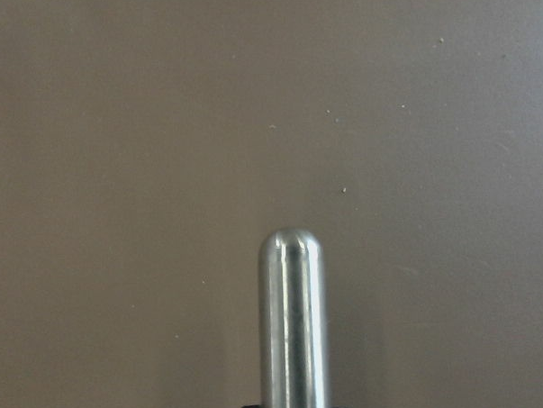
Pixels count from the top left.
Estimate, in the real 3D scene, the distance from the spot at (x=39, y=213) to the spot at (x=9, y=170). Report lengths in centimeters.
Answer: 2.5 centimeters
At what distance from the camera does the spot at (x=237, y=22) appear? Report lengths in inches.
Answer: 9.0 inches
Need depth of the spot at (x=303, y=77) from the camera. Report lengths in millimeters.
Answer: 228 millimeters
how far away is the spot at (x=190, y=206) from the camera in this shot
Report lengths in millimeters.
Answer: 207 millimeters
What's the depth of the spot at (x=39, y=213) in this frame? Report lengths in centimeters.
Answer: 19.5 centimeters
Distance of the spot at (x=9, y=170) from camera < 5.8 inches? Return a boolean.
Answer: False
